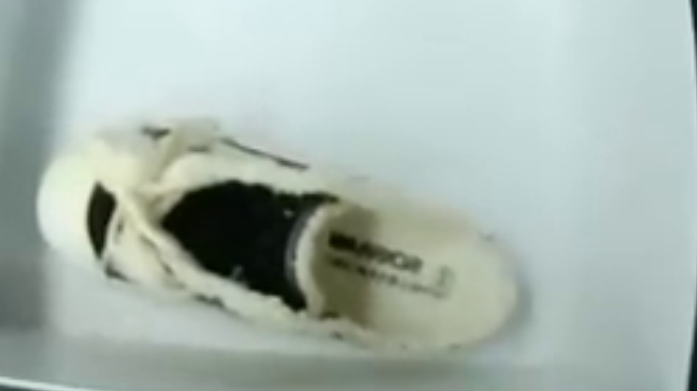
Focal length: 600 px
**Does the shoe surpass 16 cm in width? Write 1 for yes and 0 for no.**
0

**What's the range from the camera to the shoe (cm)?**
28.8 cm

